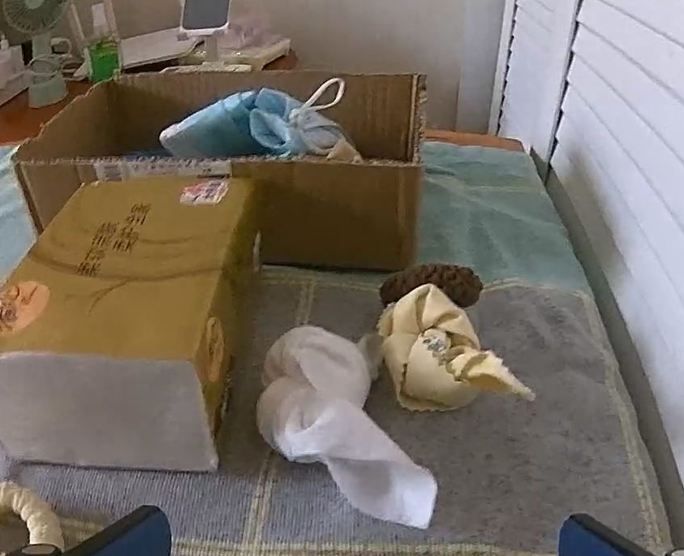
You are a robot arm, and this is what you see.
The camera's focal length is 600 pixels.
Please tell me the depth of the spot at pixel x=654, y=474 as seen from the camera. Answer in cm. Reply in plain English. The camera is 21.3cm from the spot at pixel x=654, y=474.
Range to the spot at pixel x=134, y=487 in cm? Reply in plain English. Its depth is about 20.6cm.
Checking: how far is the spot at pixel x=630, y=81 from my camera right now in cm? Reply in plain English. The spot at pixel x=630, y=81 sits about 30.8cm away.
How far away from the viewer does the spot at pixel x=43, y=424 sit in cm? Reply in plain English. It's about 20.0cm away.
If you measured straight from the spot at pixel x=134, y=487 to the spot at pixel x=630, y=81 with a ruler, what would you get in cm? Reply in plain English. Looks like 32.5cm.
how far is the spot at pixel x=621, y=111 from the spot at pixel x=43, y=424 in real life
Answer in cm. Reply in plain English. 33.6cm
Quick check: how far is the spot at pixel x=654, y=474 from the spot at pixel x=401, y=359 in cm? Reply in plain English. Approximately 11.5cm.
